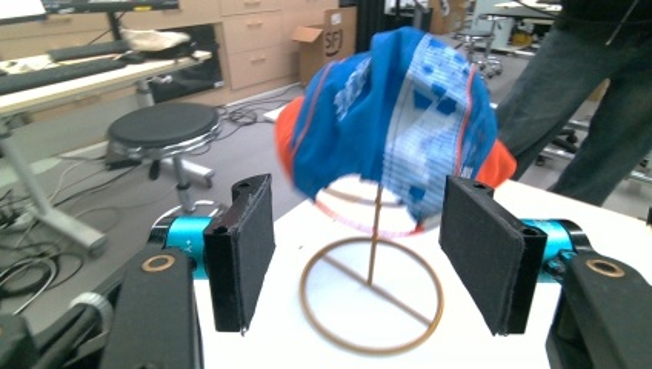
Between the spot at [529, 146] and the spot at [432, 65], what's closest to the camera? the spot at [432, 65]
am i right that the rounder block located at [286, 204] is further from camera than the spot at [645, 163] can't see any rounder block
